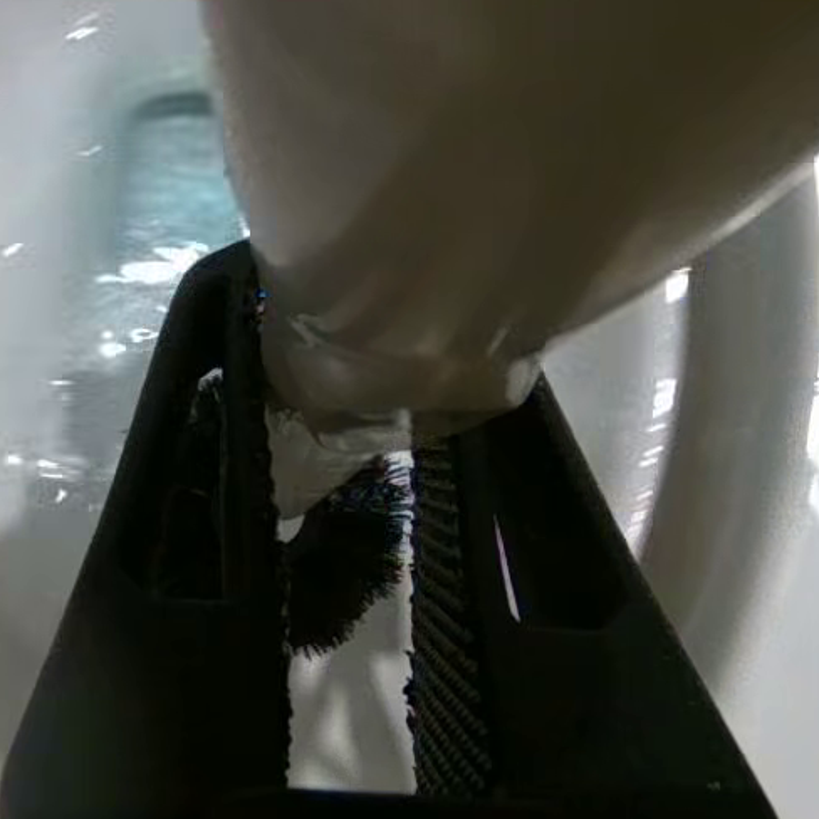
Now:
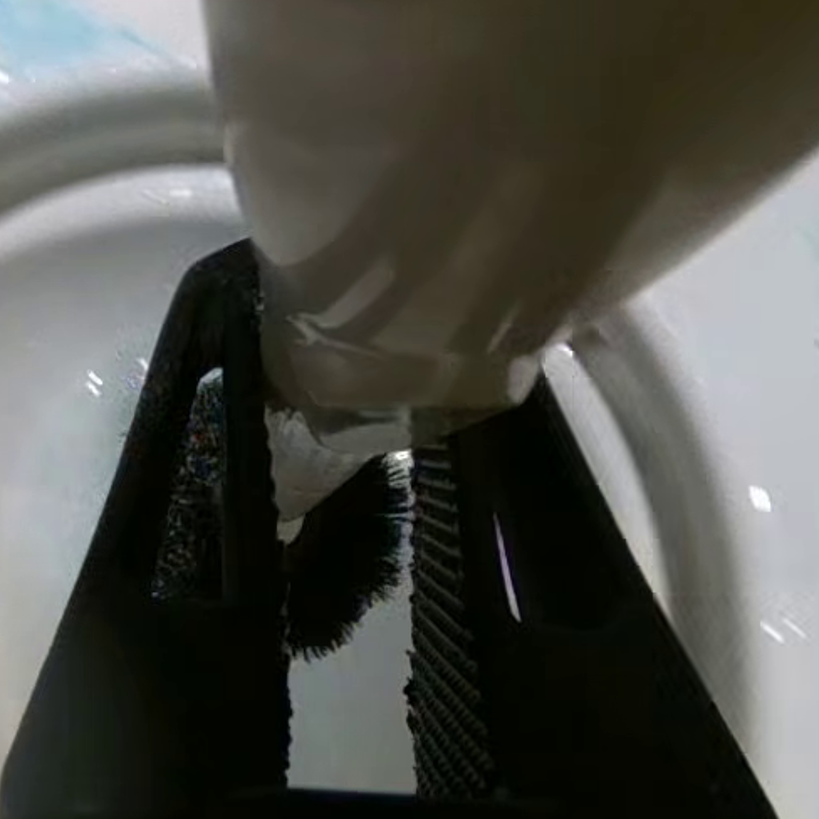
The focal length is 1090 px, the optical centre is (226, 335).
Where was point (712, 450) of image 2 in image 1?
[805, 178]
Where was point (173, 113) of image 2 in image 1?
out of view
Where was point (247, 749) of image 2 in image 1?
on the gripper
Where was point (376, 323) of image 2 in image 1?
on the gripper
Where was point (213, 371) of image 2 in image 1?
on the gripper
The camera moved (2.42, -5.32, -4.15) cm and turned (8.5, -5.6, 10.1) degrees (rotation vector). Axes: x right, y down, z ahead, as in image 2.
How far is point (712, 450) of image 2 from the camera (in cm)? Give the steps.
Same point in image 1: (805, 178)
Lens distortion: small
With the camera's turn undone = (805, 178) rotated by (-8.5, 5.6, -10.1) degrees = (913, 223)
Parallax in y = 223 − 450 = -227 px
Pixels from centre = 223 − 335 = -112 px
Depth = (focal length × move down − pixels from centre × move ahead) ÷ parallax = (1090 × (-5.32) − (-112) × (-4.15)) ÷ (-227) = (-5798.8 − 464.8) ÷ (-227) = -6263.6 ÷ (-227) = 27.6 cm
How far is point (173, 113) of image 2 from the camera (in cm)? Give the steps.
Same point in image 1: out of view, so can't triangulate
Depth ≈ 30.2 cm
